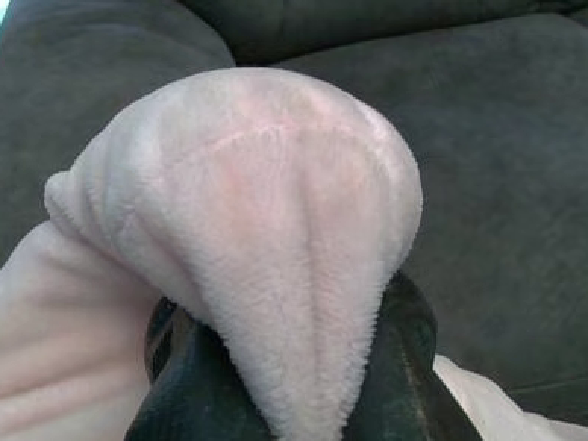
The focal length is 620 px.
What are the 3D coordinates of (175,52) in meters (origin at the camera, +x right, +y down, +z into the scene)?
(-0.119, -0.167, 0.609)

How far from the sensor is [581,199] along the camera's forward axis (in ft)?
1.841

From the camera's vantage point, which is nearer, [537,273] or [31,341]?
[31,341]

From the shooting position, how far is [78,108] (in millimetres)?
474

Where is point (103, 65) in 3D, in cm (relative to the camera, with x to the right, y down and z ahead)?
(-16.8, -13.7, 53.5)

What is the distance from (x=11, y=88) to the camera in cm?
51.4

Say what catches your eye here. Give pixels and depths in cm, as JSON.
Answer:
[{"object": "plush pillow", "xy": [247, 185], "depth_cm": 6.4}]

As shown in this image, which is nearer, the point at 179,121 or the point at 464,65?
the point at 179,121

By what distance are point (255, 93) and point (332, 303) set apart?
0.089 feet

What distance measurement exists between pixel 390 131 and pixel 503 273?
468 millimetres

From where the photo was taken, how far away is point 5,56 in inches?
22.65

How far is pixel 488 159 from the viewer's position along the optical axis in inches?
23.32

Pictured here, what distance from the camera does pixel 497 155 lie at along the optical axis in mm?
596

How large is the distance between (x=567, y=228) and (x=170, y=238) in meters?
0.538

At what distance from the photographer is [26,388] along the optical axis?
11.5 centimetres

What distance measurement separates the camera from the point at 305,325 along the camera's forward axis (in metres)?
0.061

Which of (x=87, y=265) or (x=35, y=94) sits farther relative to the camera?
(x=35, y=94)

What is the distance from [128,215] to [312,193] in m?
0.020
